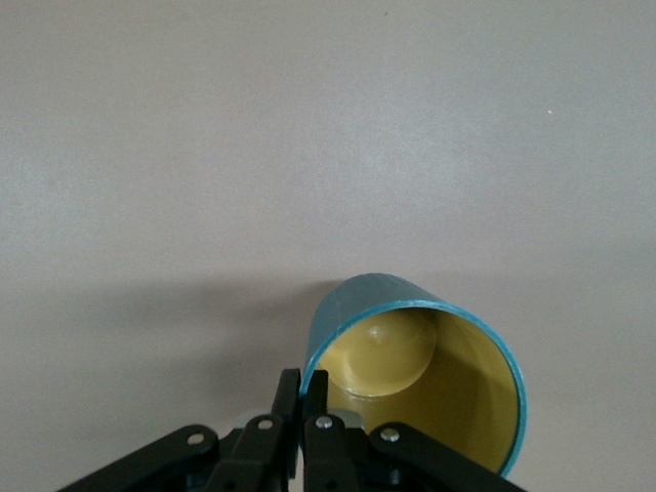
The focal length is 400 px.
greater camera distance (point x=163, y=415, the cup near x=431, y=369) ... point x=163, y=415
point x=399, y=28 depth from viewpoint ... 28 centimeters
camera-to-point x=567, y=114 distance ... 29 centimeters
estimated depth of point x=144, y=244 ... 28 centimeters
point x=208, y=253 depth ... 29 centimeters
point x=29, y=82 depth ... 27 centimeters
